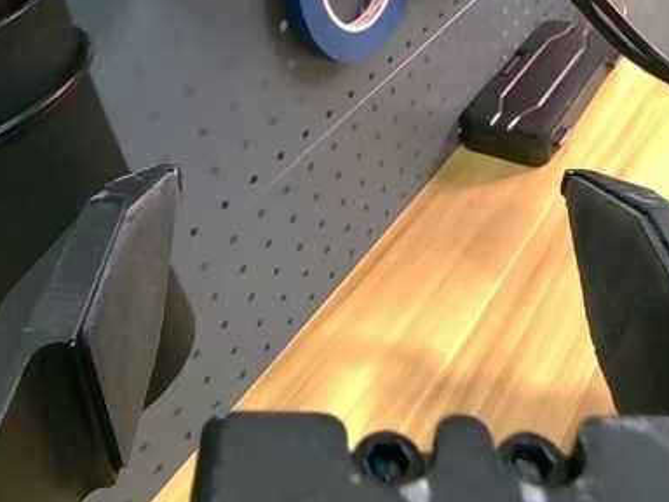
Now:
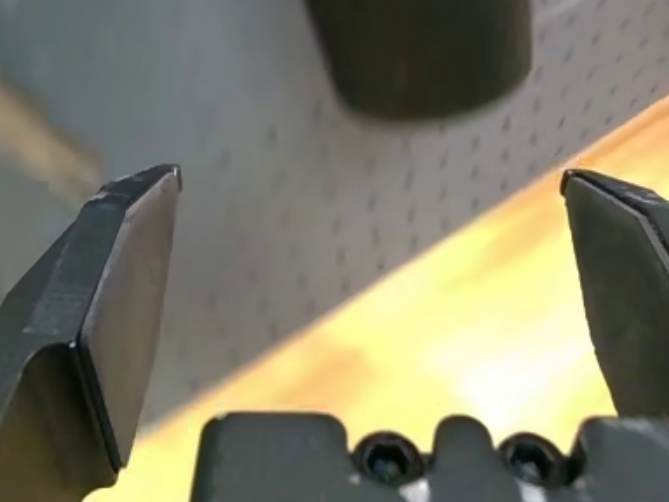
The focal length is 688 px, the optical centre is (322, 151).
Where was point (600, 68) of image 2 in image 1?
[327, 217]
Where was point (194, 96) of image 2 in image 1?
out of view
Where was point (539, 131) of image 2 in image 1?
[286, 289]
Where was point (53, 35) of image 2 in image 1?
out of view
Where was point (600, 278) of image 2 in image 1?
on the gripper
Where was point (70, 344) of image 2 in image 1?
on the gripper
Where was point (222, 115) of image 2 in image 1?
out of view
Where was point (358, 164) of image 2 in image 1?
hidden
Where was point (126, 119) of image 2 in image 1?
out of view
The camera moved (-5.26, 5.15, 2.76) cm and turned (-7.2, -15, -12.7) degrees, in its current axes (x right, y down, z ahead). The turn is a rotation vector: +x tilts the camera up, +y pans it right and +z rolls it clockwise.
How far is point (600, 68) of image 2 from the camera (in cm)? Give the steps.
Same point in image 1: (327, 217)
Lens distortion: small
Without the rotation = (327, 217) rotated by (7.2, 15, 12.7) degrees = (504, 151)
Shift in x = 504 − 600 = -96 px
Pixels from centre = 504 − 322 = 182 px
Depth = (focal length × move right − pixels from centre × move ahead) ÷ shift = (688 × (-5.26) − 182 × 2.76) ÷ (-96) = (-3618.88 − 502.32) ÷ (-96) = -4121.2 ÷ (-96) = 42.9 cm
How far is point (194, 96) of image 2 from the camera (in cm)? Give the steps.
Same point in image 1: out of view, so can't triangulate
Depth ≈ 26.5 cm
